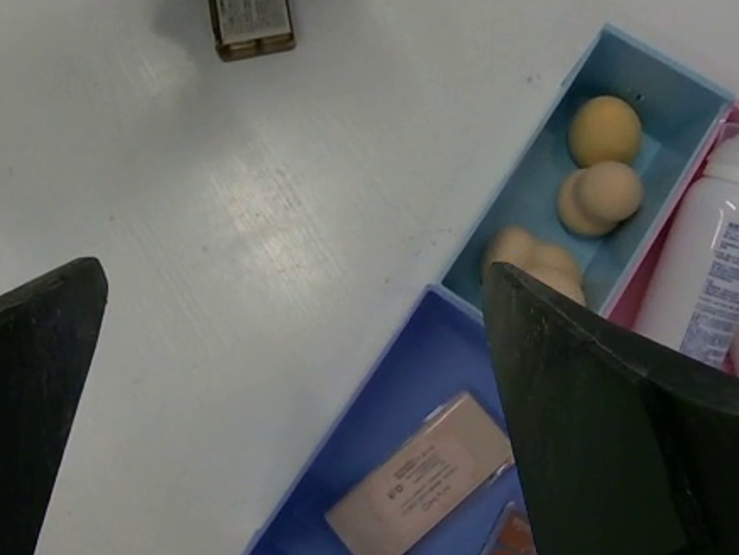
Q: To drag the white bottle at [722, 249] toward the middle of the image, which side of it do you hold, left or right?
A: left
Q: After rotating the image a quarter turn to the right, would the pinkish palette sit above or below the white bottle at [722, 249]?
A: above
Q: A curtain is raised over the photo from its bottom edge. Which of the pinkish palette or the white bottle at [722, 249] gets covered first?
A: the pinkish palette
